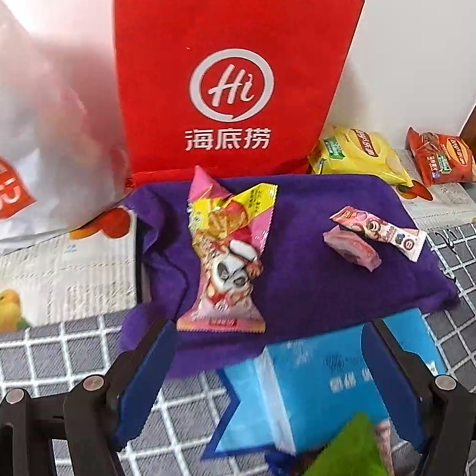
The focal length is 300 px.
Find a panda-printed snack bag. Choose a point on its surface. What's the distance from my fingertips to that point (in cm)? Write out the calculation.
Where the fingertips would meet: pixel (268, 322), depth ≈ 13.1 cm
Panda-printed snack bag: pixel (229, 225), depth ≈ 27.8 cm
Forward = object depth − fingertip depth = 27.8 − 13.1 = 14.7 cm
Right of the fingertips ≈ -3.6 cm
Down from the fingertips ≈ -5.2 cm
Distance = √(forward² + right² + down²) = √(14.7² + (-3.6)² + (-5.2)²) = 16.0 cm
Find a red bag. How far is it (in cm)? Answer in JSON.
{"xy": [229, 63], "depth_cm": 24.4}
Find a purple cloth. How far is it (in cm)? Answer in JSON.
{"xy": [308, 291], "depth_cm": 31.3}
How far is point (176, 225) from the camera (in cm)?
33.5
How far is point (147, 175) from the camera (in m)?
0.326
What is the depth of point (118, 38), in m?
0.188
